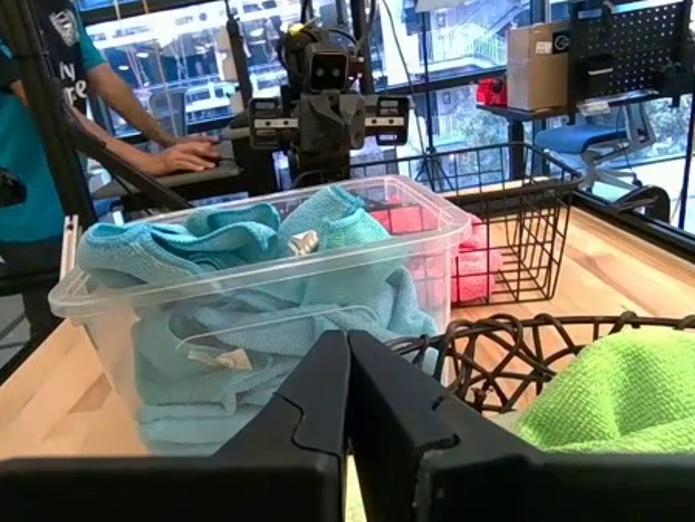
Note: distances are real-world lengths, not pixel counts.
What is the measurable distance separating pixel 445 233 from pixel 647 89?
2.411 m

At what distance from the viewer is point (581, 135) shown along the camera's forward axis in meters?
3.153

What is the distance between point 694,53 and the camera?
2198 millimetres

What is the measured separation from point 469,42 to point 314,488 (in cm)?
385.2

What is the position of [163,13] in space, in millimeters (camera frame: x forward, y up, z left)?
(3312, 1693, 1261)

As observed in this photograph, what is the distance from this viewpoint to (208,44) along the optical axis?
11.113 ft

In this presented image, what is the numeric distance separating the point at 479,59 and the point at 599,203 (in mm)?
3144

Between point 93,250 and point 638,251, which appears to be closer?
point 93,250

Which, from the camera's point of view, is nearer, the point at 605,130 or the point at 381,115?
the point at 381,115

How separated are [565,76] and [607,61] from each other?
0.170 m

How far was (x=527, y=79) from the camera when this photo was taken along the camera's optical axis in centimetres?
234.2

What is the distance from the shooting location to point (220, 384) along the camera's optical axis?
304 millimetres

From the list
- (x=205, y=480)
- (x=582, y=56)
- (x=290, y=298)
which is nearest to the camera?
(x=205, y=480)

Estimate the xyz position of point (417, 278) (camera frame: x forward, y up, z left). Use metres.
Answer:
(0.312, -0.010, -0.042)

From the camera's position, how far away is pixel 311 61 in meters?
0.560

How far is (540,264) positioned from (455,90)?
326.6 cm

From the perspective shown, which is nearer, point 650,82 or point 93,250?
point 93,250

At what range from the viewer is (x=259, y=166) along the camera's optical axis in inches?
46.01

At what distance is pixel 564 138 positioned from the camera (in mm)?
3185

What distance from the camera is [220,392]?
11.99 inches

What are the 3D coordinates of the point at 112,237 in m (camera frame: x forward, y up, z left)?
(0.235, 0.011, 0.115)

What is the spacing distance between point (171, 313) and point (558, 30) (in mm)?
2447

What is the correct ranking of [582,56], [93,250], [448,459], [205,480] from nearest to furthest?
[205,480], [448,459], [93,250], [582,56]
